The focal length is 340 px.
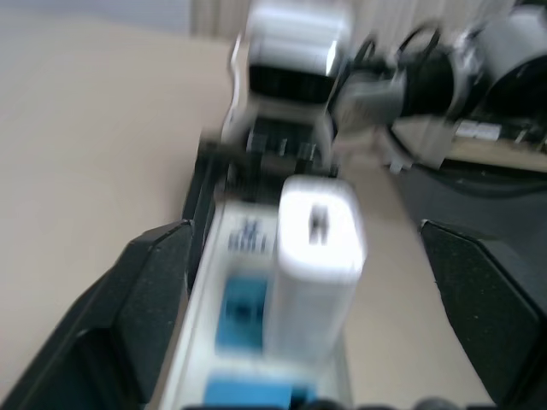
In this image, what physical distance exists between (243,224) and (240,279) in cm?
3.6

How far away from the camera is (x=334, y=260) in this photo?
0.271ft

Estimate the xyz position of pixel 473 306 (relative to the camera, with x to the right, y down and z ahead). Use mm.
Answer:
(47, 23, 77)

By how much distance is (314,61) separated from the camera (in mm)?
155

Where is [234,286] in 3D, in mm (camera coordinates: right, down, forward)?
(-15, 31, 129)

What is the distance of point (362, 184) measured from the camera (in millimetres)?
288

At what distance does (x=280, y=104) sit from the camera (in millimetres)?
184

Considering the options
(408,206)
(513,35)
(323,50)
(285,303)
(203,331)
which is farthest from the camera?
(408,206)

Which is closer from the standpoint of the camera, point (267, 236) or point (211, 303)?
point (211, 303)

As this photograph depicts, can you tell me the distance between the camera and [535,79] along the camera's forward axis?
234mm

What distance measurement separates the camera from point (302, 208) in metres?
0.097

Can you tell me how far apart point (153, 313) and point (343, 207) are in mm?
59

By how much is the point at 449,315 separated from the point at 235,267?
3.14 inches

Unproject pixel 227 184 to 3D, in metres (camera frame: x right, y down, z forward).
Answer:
(-0.028, -0.014, 0.209)

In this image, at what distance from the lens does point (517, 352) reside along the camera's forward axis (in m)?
0.064

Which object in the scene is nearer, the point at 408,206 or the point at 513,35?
the point at 513,35

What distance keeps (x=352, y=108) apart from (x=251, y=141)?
12.0 cm

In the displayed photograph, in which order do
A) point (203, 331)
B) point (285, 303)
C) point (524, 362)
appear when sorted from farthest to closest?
point (203, 331)
point (285, 303)
point (524, 362)

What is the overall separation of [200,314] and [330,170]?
12.2cm

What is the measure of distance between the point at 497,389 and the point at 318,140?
0.154 metres

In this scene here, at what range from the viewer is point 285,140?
19.3cm

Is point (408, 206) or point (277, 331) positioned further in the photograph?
point (408, 206)

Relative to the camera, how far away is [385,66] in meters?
0.269
